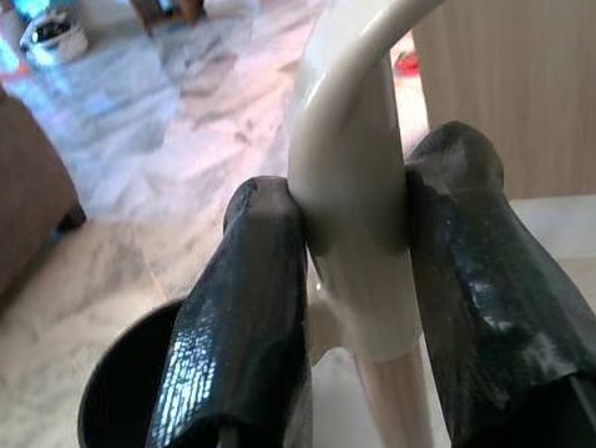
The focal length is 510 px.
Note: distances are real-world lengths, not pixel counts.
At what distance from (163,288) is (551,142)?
36.94 inches

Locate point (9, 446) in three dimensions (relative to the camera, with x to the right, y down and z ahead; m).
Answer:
(-0.592, 0.454, 1.079)

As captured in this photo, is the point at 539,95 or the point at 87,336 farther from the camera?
the point at 87,336

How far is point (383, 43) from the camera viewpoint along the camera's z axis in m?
0.066

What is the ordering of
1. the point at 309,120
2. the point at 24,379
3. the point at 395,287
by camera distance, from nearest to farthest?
the point at 309,120 → the point at 395,287 → the point at 24,379

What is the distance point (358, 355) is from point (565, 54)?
93.3cm

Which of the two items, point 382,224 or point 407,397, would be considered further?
point 407,397

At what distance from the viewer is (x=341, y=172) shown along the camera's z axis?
0.270 feet

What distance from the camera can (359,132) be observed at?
7.8 centimetres

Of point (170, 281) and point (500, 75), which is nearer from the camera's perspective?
point (500, 75)

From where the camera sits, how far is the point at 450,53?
92.1 cm

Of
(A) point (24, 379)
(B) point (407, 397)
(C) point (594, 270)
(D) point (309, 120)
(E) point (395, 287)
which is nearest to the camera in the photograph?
(D) point (309, 120)

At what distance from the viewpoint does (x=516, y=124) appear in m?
0.984

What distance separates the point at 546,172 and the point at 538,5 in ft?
1.164

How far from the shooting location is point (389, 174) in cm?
8.4

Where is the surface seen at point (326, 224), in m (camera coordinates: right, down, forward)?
(0.005, 0.000, 0.091)

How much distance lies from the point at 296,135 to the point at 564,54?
96.3cm

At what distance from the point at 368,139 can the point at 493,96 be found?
3.212ft

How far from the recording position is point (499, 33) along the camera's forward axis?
0.875m

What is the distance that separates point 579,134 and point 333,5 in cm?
105.8

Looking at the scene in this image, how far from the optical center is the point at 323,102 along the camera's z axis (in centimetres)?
7.3

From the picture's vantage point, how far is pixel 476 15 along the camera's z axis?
34.07 inches

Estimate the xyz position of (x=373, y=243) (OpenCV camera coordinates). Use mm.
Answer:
(14, 4, 92)
